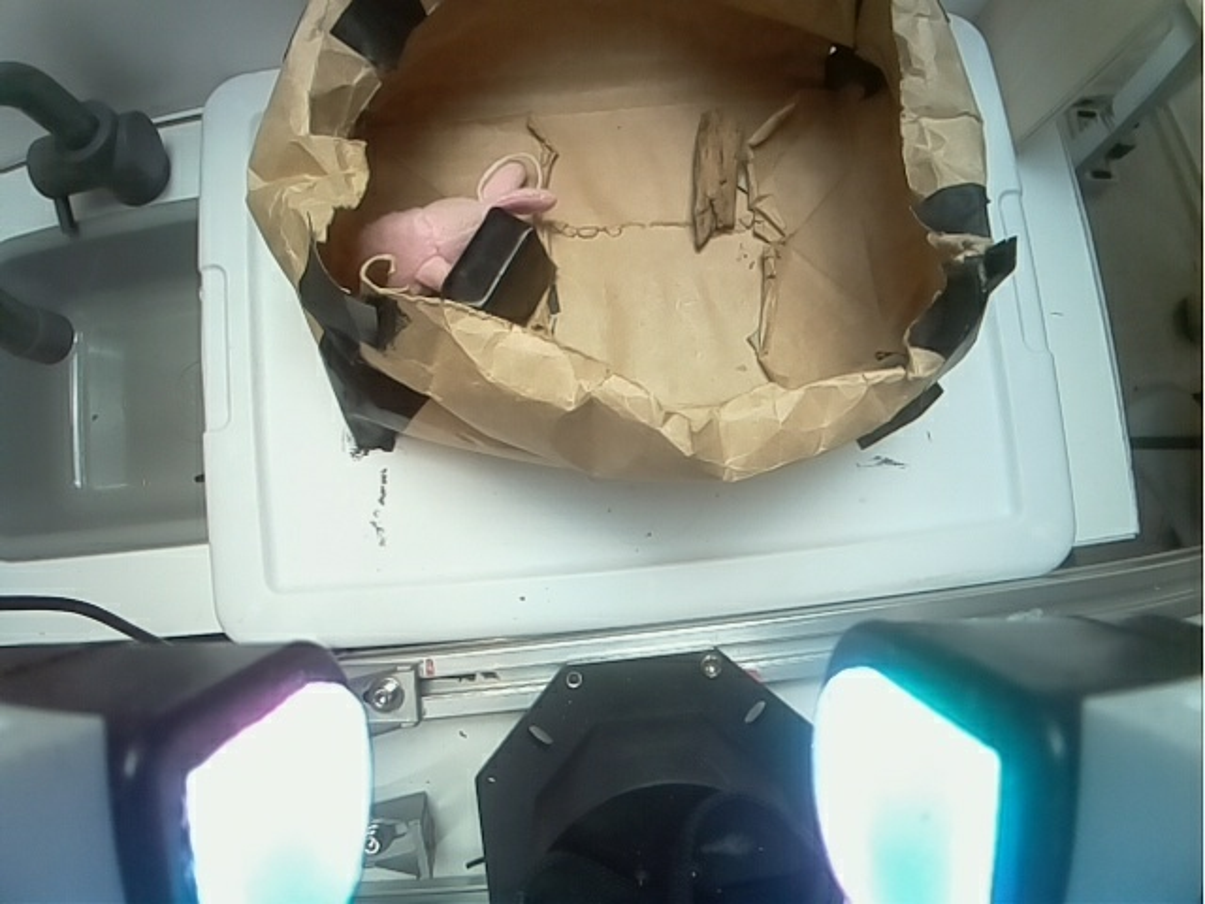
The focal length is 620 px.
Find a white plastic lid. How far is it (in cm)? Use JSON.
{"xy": [622, 537], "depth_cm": 28.7}
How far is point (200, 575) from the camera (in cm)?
28.8
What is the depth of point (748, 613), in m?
0.29
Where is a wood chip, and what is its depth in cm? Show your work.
Location: (718, 177)
Endpoints: (714, 235), (719, 112)
Apparent size = √((719 − 714)² + (235 − 112)²) = 123 px
Real size ≈ 6.2 cm
Distance from the camera = focal length × real size ÷ apparent size = 620 × 6.2 ÷ 123 = 31.3 cm
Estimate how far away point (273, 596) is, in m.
0.28
